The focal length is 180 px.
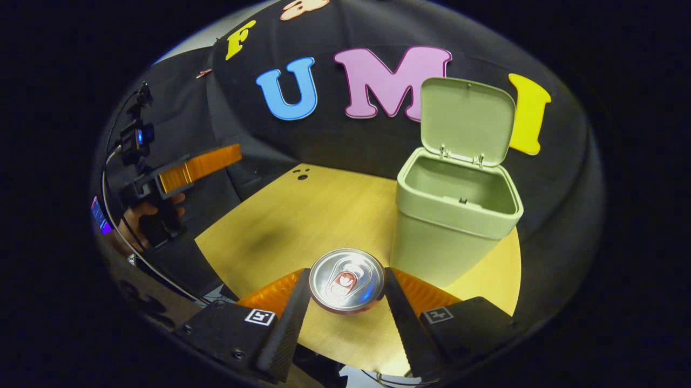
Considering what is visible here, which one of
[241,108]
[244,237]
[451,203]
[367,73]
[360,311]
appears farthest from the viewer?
[241,108]

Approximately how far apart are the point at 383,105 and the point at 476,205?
42.7cm

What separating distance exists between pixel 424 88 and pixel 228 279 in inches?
28.44

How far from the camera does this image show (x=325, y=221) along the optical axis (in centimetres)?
56.7

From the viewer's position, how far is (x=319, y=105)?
0.559m

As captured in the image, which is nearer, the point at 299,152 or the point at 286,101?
the point at 286,101

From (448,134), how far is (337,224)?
0.428 metres

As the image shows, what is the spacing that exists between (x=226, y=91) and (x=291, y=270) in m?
0.997

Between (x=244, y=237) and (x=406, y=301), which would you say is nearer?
(x=406, y=301)

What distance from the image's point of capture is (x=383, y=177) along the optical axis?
0.746 m

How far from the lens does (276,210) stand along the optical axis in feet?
2.089

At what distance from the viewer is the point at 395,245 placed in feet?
1.046

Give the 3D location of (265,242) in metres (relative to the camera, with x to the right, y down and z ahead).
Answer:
(-0.256, 0.152, 0.499)

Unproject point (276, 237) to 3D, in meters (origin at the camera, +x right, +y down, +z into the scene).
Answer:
(-0.222, 0.134, 0.518)

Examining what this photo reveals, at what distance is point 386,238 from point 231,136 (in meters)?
1.017

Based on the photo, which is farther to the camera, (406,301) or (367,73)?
(367,73)

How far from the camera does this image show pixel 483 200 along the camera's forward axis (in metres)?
0.320

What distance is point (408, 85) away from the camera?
0.366 meters

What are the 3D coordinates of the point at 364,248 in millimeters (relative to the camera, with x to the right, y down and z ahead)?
(52, 148, 455)

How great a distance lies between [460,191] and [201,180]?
44.91 inches

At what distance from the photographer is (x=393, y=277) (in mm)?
125

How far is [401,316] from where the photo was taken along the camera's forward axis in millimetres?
81

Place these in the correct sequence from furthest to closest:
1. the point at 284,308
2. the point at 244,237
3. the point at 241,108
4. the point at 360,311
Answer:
the point at 241,108
the point at 244,237
the point at 360,311
the point at 284,308
